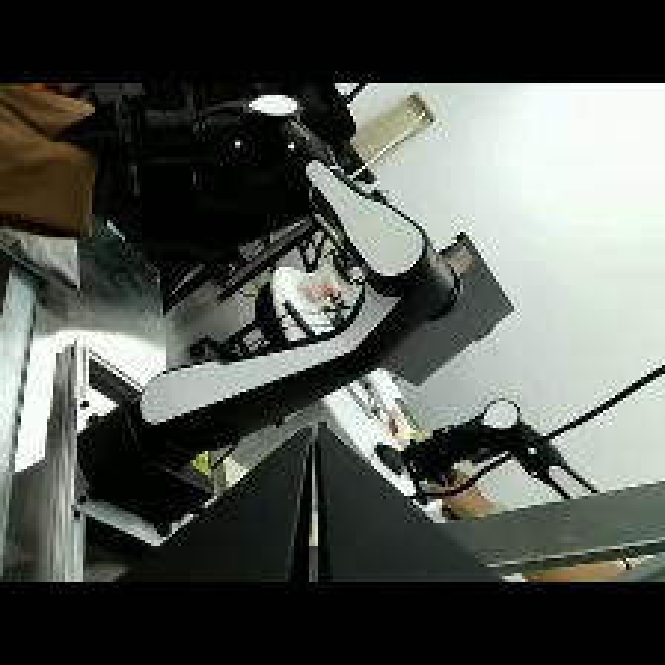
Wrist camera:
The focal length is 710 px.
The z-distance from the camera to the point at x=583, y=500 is 16.4 inches.
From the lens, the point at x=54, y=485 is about 5.2 inches away.
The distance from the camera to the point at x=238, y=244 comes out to 66.4 inches.
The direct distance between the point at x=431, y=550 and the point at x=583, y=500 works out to 13.0 inches.
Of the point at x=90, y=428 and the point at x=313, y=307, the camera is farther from the point at x=313, y=307.
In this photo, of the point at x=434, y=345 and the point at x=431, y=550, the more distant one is the point at x=434, y=345.
